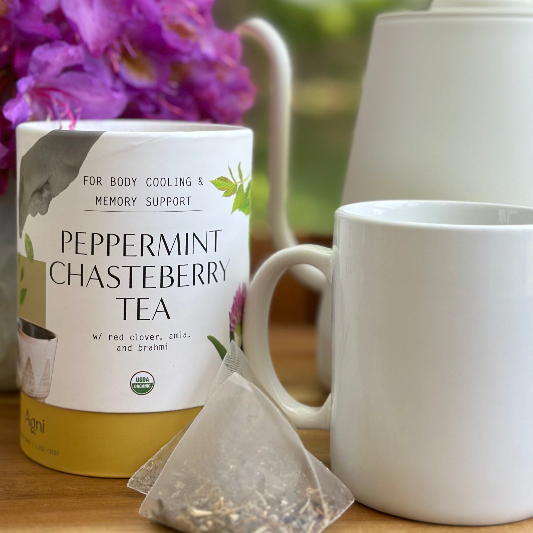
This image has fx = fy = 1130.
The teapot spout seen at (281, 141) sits 48.3 cm from the camera.
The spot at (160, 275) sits 37.6 cm from the camera.
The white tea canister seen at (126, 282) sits 37.4 cm from the camera.
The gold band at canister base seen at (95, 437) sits 38.4 cm from the camera.
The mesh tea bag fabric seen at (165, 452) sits 37.4 cm from the camera.
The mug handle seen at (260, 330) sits 40.7 cm from the camera.
